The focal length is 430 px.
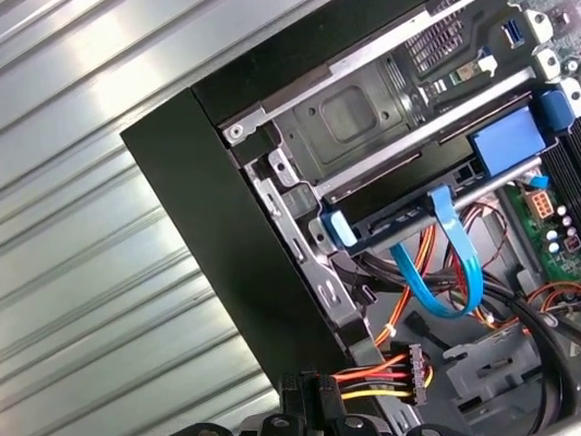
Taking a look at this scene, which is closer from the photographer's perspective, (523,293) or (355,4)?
(355,4)

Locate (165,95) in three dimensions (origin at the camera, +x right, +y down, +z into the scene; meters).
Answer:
(-0.101, -0.098, 0.345)

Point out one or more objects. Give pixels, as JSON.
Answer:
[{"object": "looping blue ribbon cable", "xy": [447, 276]}]

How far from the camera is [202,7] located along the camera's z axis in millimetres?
336

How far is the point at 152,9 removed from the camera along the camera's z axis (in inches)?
13.24

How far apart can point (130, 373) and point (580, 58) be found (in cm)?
44.0

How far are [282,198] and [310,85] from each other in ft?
0.168

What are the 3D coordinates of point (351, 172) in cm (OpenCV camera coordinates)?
(2.7, -2.0, 19.4)

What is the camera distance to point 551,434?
0.202m

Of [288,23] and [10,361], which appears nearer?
[288,23]

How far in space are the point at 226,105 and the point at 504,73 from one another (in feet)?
0.435

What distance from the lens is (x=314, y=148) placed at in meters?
0.343

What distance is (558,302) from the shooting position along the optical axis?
1.133ft

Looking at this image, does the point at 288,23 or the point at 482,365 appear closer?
the point at 482,365

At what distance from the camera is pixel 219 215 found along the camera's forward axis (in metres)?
0.179

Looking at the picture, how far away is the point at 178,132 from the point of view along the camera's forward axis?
0.175 metres

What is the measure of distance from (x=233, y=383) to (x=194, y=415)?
0.048m

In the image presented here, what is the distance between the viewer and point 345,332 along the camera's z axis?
0.191m
